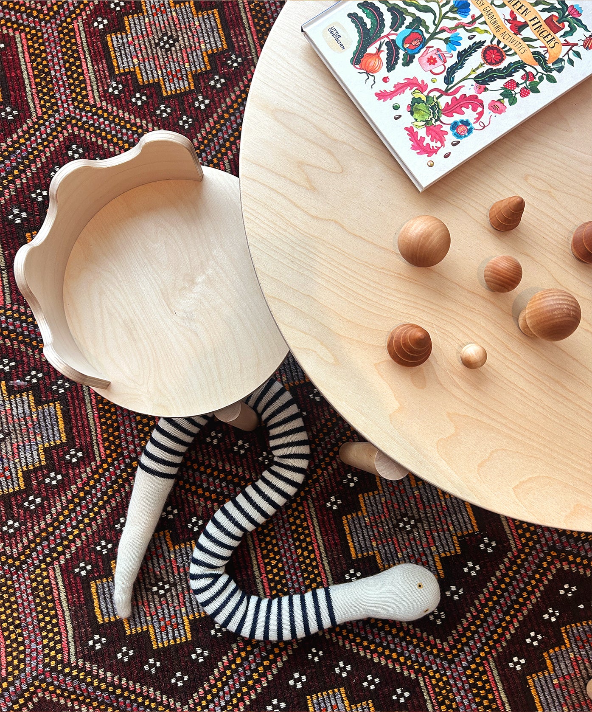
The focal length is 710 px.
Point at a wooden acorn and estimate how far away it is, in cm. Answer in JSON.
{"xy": [551, 315], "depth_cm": 68.3}
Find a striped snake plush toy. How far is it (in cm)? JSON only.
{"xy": [245, 518], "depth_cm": 102.9}
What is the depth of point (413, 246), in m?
0.701
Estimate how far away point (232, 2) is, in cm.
116.9
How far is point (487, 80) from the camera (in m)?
0.744
